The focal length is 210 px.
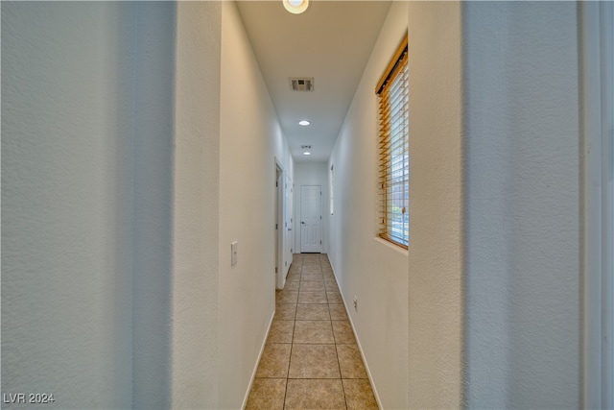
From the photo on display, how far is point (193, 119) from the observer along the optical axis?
713 mm

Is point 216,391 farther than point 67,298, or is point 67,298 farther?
point 216,391

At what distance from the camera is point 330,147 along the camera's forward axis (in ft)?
14.8

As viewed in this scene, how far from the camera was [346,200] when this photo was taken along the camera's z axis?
2881 mm

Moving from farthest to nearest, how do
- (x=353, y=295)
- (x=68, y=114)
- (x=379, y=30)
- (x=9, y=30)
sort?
(x=353, y=295), (x=379, y=30), (x=68, y=114), (x=9, y=30)

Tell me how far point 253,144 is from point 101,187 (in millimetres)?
1349

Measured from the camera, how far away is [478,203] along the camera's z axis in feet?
1.89

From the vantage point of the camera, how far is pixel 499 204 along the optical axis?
579 millimetres

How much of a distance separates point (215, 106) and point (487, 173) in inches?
38.0

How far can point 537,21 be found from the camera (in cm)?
60

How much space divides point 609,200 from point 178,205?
120 cm

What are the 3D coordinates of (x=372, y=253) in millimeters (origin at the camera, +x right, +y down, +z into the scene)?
(522, 381, 1692)

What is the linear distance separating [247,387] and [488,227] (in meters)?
1.88

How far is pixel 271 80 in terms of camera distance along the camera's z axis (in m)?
2.12

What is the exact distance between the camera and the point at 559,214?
1.92 feet

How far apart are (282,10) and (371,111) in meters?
0.94

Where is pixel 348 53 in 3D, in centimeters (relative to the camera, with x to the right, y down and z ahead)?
(34, -123, 172)

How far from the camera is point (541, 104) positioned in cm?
59

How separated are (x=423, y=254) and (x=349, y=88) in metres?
2.06

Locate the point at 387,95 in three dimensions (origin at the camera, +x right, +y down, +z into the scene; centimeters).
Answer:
(57, -77, 151)

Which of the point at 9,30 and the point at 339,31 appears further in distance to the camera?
the point at 339,31

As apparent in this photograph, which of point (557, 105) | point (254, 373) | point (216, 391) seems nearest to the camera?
point (557, 105)

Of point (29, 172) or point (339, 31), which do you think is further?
point (339, 31)
